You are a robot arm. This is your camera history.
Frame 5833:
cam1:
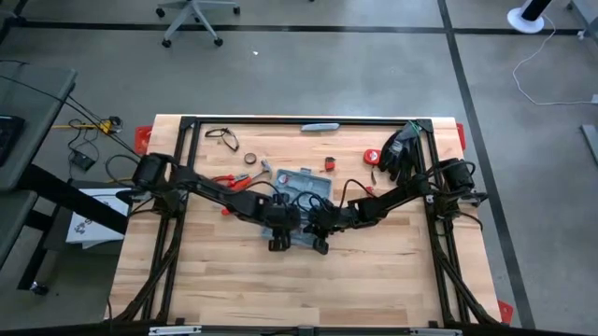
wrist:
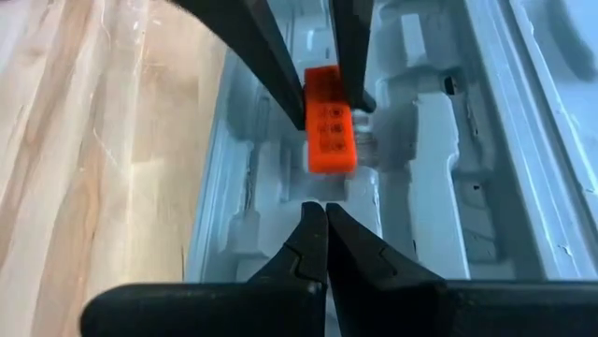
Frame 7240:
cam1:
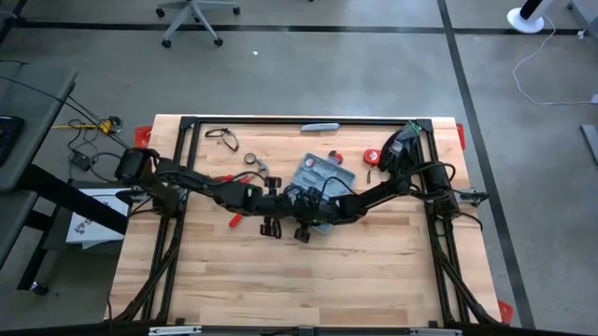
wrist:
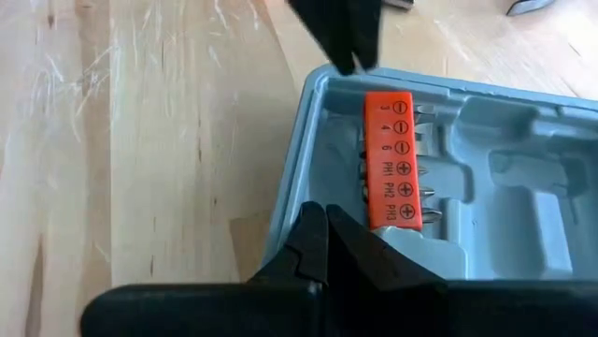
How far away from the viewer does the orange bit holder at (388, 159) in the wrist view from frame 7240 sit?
11.6 centimeters
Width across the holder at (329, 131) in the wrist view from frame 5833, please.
1.7 centimeters
